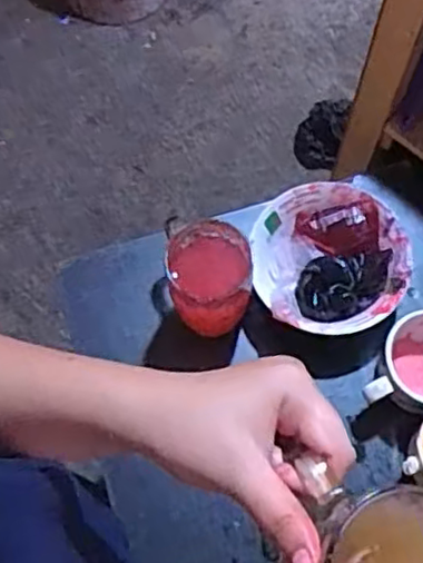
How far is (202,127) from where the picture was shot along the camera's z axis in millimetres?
1647

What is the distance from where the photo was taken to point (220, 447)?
0.344 metres

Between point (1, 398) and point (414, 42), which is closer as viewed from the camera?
point (1, 398)

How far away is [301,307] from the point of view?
0.662 m

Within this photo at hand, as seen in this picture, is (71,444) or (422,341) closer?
(71,444)

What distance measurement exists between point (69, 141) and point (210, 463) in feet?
4.671

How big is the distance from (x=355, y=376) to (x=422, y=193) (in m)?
0.379

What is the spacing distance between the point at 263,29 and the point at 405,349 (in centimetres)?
122.5

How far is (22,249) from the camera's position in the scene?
1.571 metres

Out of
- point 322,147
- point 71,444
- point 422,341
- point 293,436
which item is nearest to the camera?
point 293,436

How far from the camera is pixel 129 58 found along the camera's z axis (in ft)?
5.633

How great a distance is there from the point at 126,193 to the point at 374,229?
96.7cm

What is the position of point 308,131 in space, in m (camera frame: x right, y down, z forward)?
(0.212, -0.326, 1.537)

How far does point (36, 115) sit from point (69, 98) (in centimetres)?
8.6

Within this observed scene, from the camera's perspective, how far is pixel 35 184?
1.656 m

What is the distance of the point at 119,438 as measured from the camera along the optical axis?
38.1 cm

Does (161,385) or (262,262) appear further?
(262,262)

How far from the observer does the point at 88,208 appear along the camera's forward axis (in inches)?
62.25

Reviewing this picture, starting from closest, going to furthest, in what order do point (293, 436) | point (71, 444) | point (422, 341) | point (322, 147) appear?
point (293, 436) < point (71, 444) < point (422, 341) < point (322, 147)

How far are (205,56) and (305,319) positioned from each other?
119.9cm

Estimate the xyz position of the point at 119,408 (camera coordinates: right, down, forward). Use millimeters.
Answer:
(-44, 61, 373)

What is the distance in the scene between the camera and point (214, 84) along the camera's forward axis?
1.692 metres

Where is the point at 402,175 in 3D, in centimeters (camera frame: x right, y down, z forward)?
(26.5, -14.8, 97.3)
